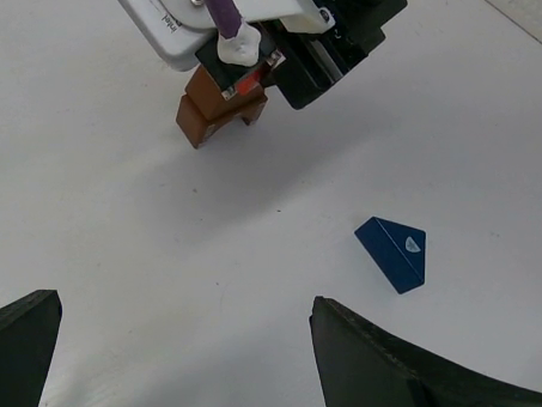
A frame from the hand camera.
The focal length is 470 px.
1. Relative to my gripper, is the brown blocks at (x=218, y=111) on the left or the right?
right
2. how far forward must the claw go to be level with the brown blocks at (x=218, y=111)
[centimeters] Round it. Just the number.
20
